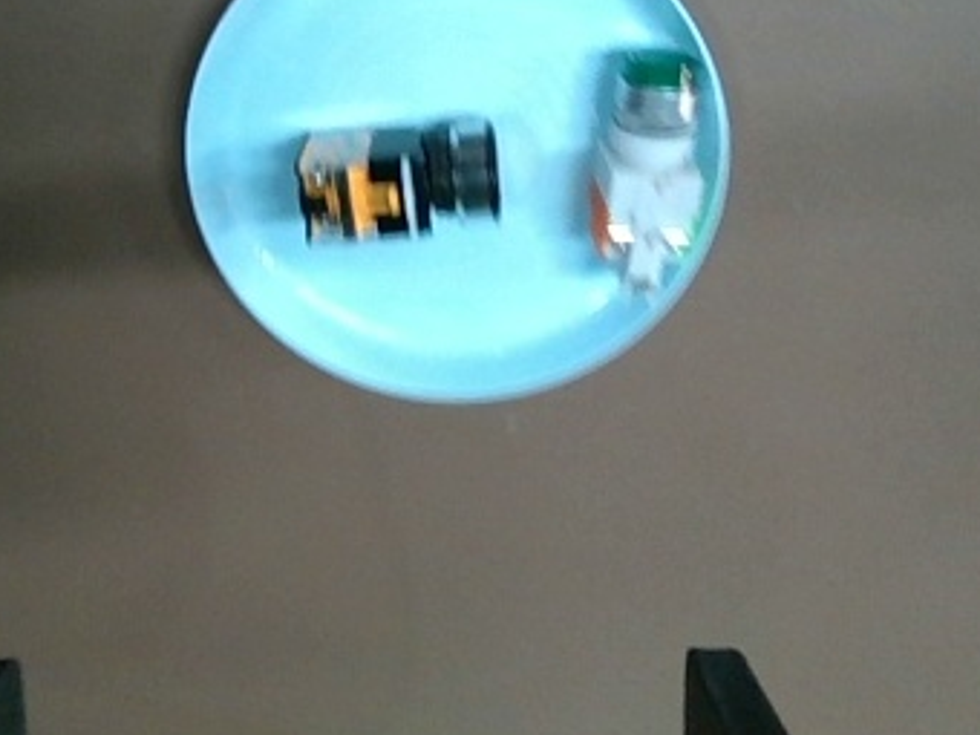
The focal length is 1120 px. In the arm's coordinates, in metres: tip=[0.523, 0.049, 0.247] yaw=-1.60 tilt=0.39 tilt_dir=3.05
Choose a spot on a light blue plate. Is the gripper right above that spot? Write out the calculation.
Light blue plate: pixel (439, 4)
Where the gripper would land: (418, 101)
Offset right in the image ~ 0.007 m
Offset up in the image ~ 0.034 m
Image right, in the arm's axes = (cos(yaw), sin(yaw)) = (cos(-1.60), sin(-1.60)) = (-0.029, -1.000)
Image up, in the arm's axes = (-sin(yaw), cos(yaw)) = (1.000, -0.029)
Move = offset right * image right + offset up * image up = 0.007 * (-0.029, -1.000) + 0.034 * (1.000, -0.029) = (0.034, -0.008) m
Target = tip + move = (0.523, 0.049) + (0.034, -0.008) = (0.557, 0.041) m
Length of the move = sqrt(0.034**2 + (-0.008)**2) = 0.035 m
Lined up (within 0.02 m)? 0.035 >= 0.02, so no
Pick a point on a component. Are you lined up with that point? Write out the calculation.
Component: pixel (376, 183)
Where the gripper would land: (418, 101)
Offset right in the image ~ -0.014 m
Offset up in the image ~ -0.016 m
Image right, in the arm's axes = (cos(yaw), sin(yaw)) = (cos(-1.60), sin(-1.60)) = (-0.029, -1.000)
Image up, in the arm's axes = (-sin(yaw), cos(yaw)) = (1.000, -0.029)
Move = offset right * image right + offset up * image up = -0.014 * (-0.029, -1.000) + (-0.016) * (1.000, -0.029) = (-0.016, 0.014) m
Target = tip + move = (0.523, 0.049) + (-0.016, 0.014) = (0.507, 0.063) m
Length of the move = sqrt((-0.016)**2 + 0.014**2) = 0.021 m
Lined up (within 0.02 m)? 0.021 >= 0.02, so no
